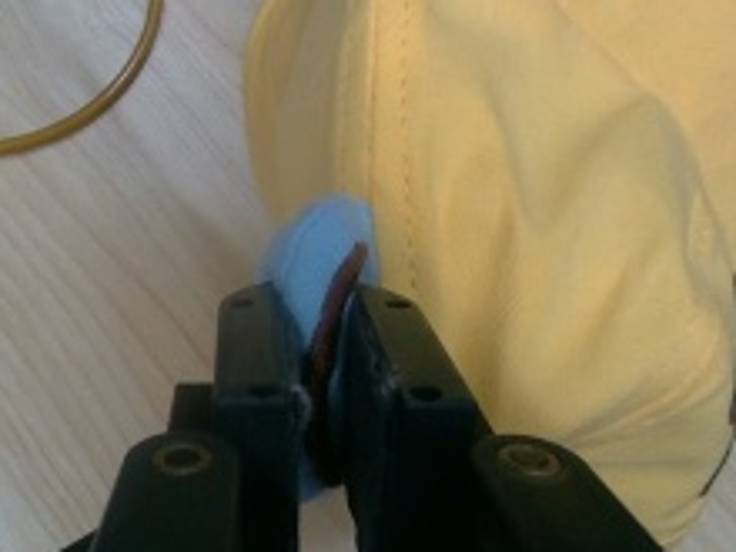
checking depth order, the point at (286,449) or the point at (178,11) nearer the camera? the point at (286,449)
checking depth order, the point at (178,81) or the point at (282,483) nearer the camera? the point at (282,483)
checking depth order, the point at (165,470) or the point at (232,155) nearer the camera? the point at (165,470)
So how far is the point at (376,490) from the point at (178,81)? 24.6 centimetres
depth of the point at (376,490) 8.2 centimetres
how far apart the point at (165,470) and the point at (286,449) 1.5 centimetres
The point at (282,483) is how far from the point at (232,155)? 23.2 centimetres
